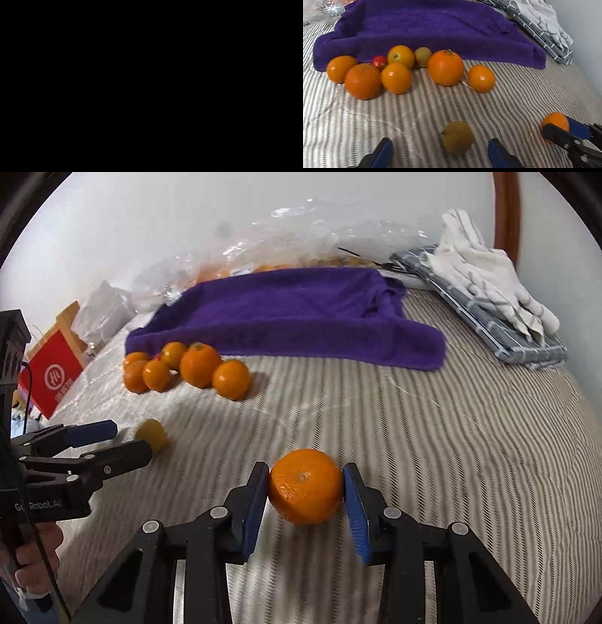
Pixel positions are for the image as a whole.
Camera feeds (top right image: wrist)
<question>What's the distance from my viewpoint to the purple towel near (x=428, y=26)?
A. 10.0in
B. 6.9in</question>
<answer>A</answer>
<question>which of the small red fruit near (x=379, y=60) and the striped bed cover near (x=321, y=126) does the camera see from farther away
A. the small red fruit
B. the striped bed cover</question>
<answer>A</answer>
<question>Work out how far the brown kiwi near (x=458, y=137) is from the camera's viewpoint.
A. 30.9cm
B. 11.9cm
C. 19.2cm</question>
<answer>B</answer>
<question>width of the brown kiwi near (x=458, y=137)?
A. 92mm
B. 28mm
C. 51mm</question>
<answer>B</answer>
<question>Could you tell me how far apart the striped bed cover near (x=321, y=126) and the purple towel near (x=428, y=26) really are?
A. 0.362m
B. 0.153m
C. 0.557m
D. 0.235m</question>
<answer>D</answer>
